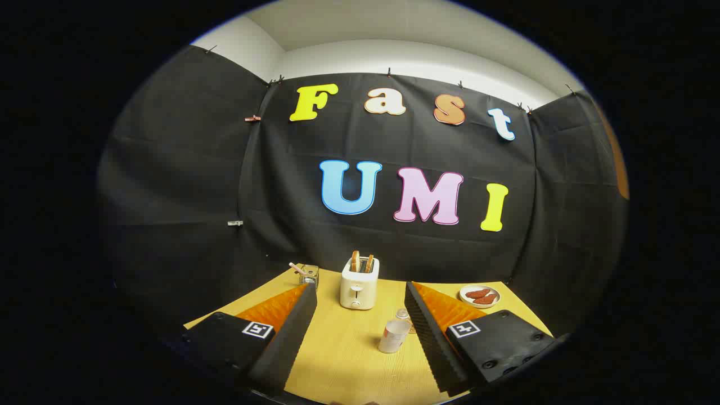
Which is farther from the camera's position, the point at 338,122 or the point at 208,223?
the point at 338,122

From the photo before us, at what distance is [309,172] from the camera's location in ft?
3.004

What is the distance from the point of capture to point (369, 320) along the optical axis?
48.1 centimetres

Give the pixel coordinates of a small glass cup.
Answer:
(311, 272)

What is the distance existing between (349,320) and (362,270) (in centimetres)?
21.1

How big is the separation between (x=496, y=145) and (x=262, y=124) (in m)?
1.441

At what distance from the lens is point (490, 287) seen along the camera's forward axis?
24.51 inches

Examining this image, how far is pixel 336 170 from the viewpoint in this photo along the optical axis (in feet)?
2.982

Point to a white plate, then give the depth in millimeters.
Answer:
(478, 295), 581 millimeters

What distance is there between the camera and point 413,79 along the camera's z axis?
2.931ft

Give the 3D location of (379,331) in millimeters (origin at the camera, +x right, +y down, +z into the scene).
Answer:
(43, 406, 423)

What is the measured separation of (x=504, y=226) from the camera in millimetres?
850

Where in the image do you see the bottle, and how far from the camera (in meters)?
(393, 333), 0.304 meters

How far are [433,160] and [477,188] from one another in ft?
0.982

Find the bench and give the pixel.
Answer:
(343, 360)

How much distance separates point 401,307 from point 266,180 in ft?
3.121

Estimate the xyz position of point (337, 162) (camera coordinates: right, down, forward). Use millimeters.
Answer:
(-137, -277, 910)

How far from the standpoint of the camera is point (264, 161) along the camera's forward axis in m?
0.899

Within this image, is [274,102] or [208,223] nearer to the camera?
[208,223]

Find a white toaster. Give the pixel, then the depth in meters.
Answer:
(360, 286), 0.523 meters

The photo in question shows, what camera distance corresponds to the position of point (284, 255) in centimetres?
91.1
